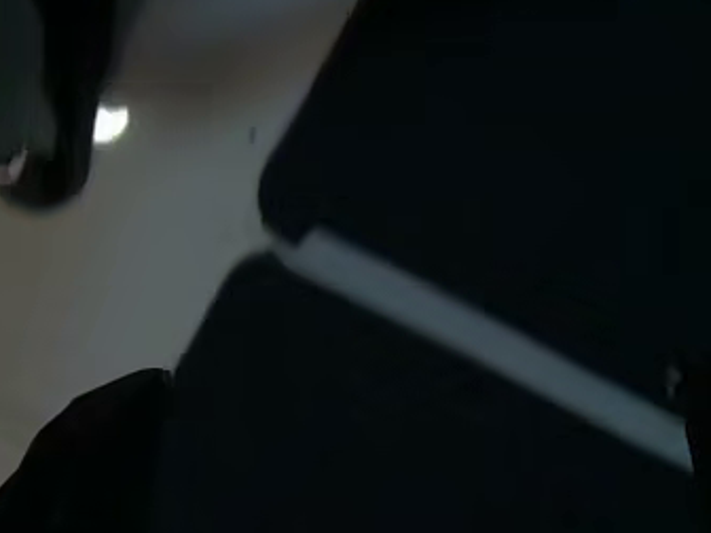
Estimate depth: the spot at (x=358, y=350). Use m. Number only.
0.70
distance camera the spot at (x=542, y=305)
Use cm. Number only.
70
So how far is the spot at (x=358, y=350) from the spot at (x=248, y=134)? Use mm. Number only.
198
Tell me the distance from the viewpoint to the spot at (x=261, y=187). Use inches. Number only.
25
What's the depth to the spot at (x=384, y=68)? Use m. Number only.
0.63
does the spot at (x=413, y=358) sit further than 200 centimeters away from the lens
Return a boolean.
false
